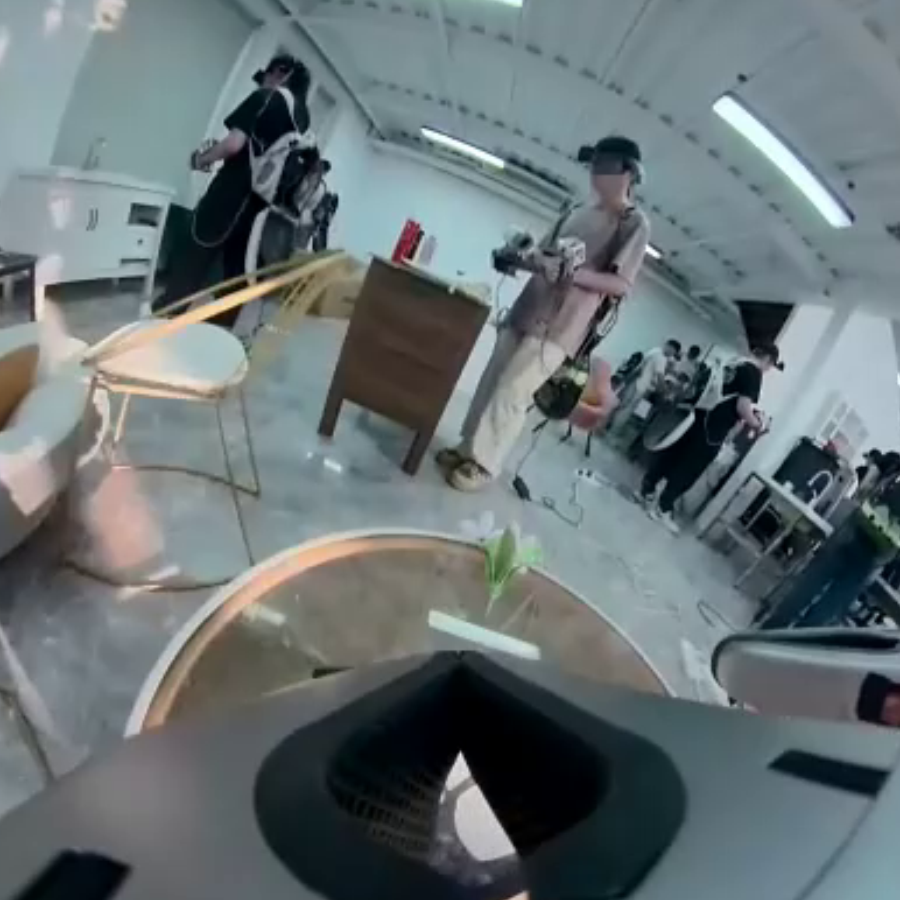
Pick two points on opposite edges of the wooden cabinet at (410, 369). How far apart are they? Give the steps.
Physical span ≈ 45.9 cm
Edges: (342, 339), (453, 389)
Span in the image = sqrt((453 - 342)^2 + (389 - 339)^2) = 122 px
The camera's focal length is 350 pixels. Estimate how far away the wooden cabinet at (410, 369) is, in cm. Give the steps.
Depth = focal length * physical span / span in the image = 350 * 45.9 / 122 = 131.7 cm
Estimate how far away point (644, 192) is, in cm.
303.0
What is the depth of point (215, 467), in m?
1.03
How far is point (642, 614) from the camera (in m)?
1.39
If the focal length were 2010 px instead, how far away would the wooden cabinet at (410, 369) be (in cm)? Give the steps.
Depth = focal length * physical span / span in the image = 2010 * 45.9 / 122 = 756.2 cm
